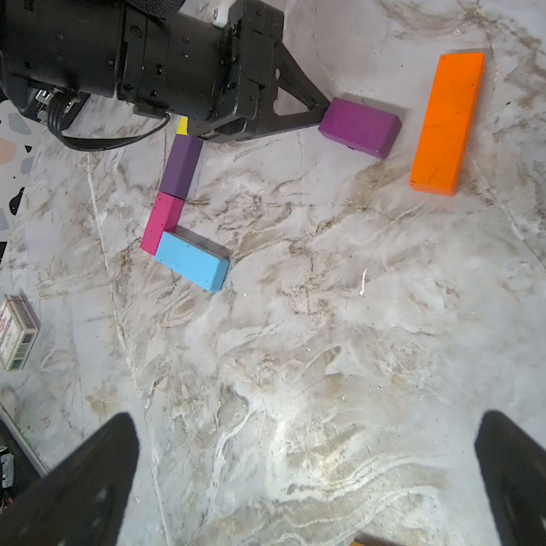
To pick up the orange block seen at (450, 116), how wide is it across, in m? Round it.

About 0.03 m.

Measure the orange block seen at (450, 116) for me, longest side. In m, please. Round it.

About 0.09 m.

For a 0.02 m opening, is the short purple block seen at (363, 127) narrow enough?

No.

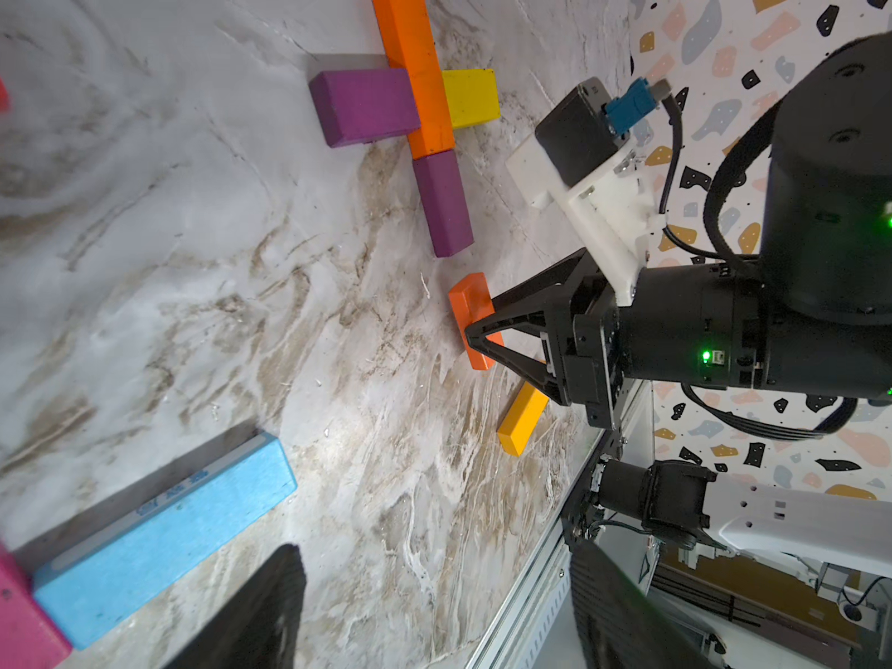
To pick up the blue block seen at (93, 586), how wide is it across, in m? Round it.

About 0.03 m.

